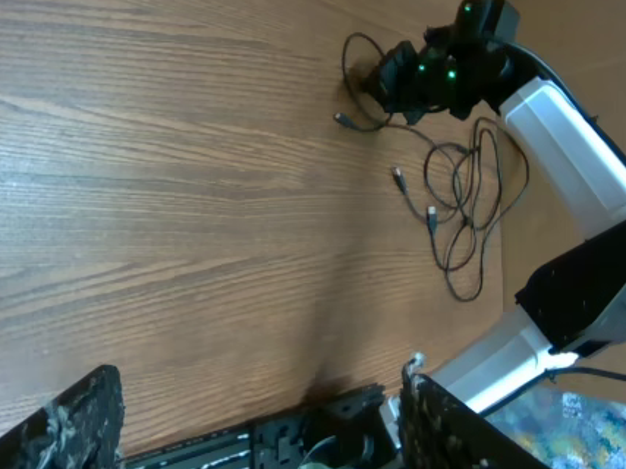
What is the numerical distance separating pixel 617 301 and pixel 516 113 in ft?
0.672

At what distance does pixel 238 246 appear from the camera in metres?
0.589

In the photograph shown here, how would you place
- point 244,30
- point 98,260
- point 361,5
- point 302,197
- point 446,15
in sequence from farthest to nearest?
point 446,15, point 361,5, point 302,197, point 244,30, point 98,260

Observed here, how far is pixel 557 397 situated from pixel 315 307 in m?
0.598

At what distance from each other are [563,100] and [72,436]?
527mm

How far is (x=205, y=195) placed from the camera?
1.838 ft

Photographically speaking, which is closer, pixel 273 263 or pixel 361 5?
pixel 273 263

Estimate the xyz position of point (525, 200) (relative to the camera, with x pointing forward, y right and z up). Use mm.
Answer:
(989, 422, 69)

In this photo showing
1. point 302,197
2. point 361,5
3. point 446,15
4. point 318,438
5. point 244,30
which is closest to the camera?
point 318,438

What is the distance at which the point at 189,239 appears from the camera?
0.545 m

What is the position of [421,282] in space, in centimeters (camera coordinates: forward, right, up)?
(83.9, 18.3, -8.1)

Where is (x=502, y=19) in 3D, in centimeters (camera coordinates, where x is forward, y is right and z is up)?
(56.5, 21.8, 24.9)

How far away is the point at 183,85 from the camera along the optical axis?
54.4cm

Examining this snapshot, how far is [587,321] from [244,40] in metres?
0.488

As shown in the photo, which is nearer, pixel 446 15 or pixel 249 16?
pixel 249 16

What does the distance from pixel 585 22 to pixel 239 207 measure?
75.9 cm

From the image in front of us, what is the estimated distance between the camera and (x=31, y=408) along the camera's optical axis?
1.408 ft

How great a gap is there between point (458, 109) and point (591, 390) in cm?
63.1

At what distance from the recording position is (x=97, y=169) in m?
0.475

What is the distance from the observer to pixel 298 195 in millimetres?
657

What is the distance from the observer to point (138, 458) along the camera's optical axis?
1.619 ft

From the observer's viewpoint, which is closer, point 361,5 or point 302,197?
point 302,197

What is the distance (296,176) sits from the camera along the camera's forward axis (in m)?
0.656
